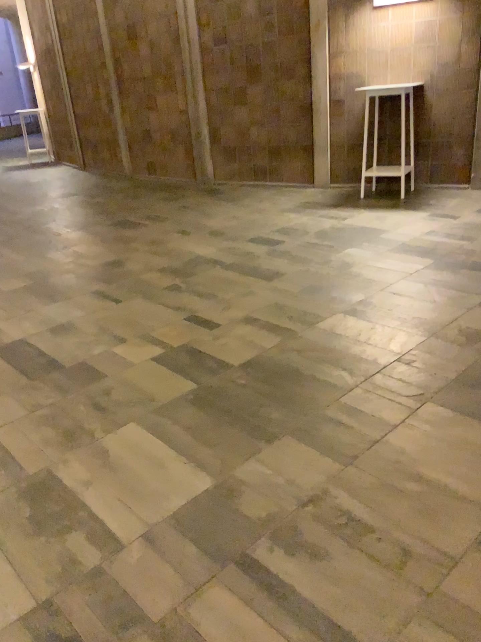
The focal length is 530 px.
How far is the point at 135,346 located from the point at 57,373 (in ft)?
1.53

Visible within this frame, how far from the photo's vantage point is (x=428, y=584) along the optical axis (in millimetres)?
1532

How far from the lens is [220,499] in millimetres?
1923

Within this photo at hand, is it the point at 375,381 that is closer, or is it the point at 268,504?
the point at 268,504

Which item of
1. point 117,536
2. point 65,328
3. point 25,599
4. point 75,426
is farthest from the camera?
point 65,328

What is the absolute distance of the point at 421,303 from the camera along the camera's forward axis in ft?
11.0

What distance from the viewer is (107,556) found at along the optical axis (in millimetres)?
1726

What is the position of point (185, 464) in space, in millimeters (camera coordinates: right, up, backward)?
(-215, -597, -2123)

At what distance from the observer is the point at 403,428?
2.21 metres

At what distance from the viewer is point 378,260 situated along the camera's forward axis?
4.23 meters

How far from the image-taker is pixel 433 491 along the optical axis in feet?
6.09

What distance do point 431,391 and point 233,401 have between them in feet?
3.00

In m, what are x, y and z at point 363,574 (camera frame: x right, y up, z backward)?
(0.37, -0.77, -1.58)

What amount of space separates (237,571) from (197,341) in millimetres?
1649

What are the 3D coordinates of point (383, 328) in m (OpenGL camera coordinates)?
(0.83, -0.08, -3.07)

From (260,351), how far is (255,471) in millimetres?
991

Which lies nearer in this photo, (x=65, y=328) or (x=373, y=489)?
(x=373, y=489)

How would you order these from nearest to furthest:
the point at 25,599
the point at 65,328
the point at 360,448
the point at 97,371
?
1. the point at 25,599
2. the point at 360,448
3. the point at 97,371
4. the point at 65,328

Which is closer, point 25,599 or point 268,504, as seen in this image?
point 25,599

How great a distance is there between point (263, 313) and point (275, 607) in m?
2.09

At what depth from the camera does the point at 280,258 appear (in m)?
4.48

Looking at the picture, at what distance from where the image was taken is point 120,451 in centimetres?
222

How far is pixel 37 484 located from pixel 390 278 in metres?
2.72
